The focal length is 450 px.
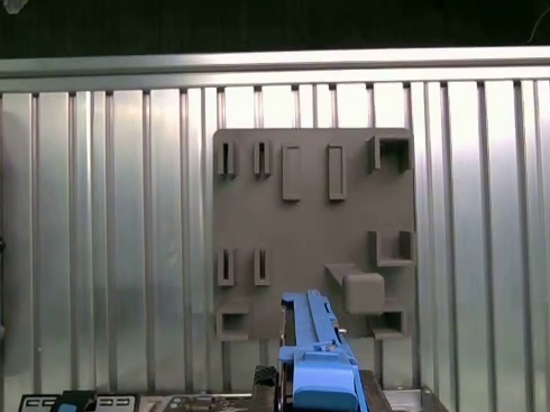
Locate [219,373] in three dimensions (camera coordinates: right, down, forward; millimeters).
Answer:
(-58, 174, 465)

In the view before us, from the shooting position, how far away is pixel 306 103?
467mm

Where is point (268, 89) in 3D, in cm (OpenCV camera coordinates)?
(-0.6, -12.3, 46.8)

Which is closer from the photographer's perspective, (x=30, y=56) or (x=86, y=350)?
(x=86, y=350)

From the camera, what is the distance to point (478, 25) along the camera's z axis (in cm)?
127.3

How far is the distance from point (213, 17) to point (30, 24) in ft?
1.762

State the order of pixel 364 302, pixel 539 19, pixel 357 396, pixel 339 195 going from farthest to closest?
pixel 539 19 → pixel 339 195 → pixel 364 302 → pixel 357 396

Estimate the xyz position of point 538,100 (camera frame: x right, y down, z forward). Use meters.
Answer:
(0.283, -0.113, 0.463)

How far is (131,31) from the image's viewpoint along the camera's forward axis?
1.303m

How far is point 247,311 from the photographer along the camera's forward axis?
1.385 ft

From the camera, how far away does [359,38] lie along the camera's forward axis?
128.3 cm

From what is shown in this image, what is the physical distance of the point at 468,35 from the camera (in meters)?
1.274

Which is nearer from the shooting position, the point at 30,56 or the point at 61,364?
the point at 61,364

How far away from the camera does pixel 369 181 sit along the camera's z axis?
17.91 inches

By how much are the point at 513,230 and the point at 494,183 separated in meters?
0.054

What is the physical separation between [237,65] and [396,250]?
25.4cm

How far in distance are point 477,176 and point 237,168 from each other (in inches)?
10.00

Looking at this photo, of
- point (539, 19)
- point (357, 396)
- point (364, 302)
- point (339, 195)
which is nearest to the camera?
point (357, 396)

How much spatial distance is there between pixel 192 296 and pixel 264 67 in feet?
0.832

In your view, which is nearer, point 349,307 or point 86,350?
point 349,307

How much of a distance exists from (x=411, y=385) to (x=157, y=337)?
0.884 feet

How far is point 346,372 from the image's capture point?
0.407 feet

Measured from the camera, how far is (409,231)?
428 mm
